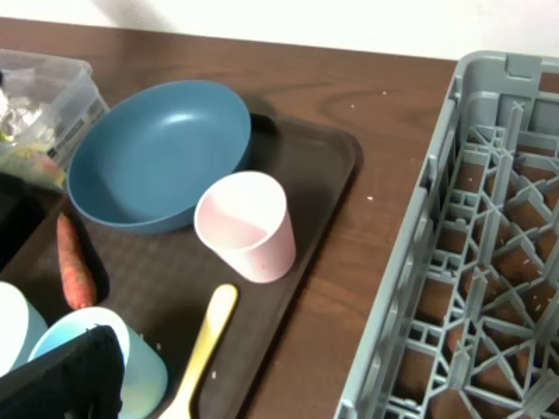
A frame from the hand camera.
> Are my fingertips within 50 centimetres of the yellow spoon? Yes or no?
Yes.
